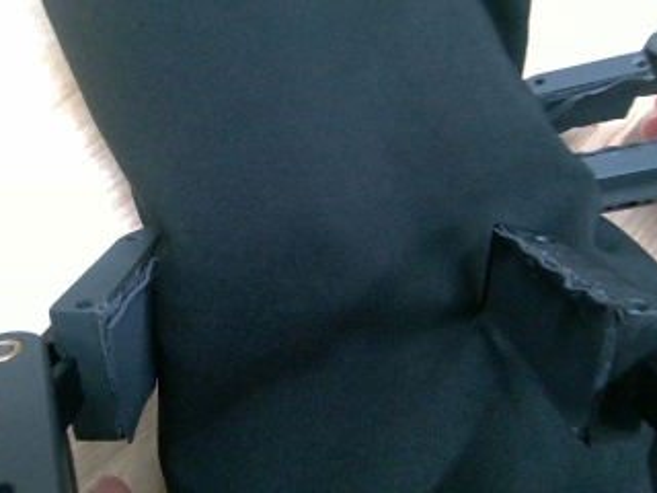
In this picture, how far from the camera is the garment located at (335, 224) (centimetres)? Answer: 10.7
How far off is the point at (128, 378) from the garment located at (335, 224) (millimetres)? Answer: 57
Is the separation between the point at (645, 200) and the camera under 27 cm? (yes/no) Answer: Yes.
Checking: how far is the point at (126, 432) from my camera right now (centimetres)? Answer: 7.0
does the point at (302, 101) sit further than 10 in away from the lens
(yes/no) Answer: No.
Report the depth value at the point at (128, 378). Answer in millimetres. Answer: 72
